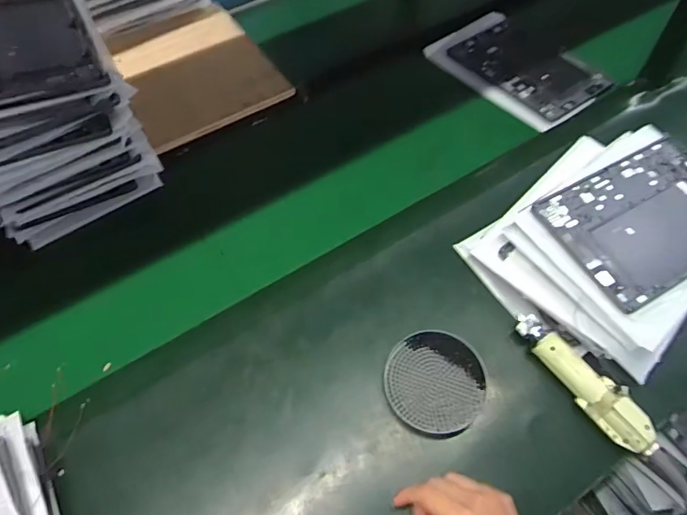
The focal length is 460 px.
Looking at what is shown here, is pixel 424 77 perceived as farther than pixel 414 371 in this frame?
Yes

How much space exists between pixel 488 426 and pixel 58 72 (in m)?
0.607

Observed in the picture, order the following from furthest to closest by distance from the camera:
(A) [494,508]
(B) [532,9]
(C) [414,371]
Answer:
(B) [532,9] → (C) [414,371] → (A) [494,508]

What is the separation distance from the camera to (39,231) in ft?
2.119

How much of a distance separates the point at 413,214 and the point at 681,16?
0.481m

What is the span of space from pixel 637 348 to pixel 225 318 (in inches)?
18.47

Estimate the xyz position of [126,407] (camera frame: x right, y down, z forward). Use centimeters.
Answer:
(-24.5, 16.9, 53.0)

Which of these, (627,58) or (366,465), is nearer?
(366,465)

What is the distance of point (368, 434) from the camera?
20.01 inches

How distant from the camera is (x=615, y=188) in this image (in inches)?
22.56

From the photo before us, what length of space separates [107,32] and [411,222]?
2.202 feet

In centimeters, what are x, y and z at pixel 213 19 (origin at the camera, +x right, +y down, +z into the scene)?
(-24.8, -45.6, 88.6)

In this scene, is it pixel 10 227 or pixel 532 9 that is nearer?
pixel 10 227

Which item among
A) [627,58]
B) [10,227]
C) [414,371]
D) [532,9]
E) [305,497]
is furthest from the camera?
[532,9]

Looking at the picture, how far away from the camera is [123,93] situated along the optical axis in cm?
56.1

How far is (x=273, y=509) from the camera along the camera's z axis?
18.56 inches

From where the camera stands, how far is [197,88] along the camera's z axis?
31.43 inches

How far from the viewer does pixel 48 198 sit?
1.993 ft

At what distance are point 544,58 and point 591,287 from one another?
48.2cm

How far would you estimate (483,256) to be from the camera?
582 millimetres

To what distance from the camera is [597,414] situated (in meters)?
0.489

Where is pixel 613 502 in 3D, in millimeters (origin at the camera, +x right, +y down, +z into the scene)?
(433, 392, 732)

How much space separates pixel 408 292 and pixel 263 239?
0.240m
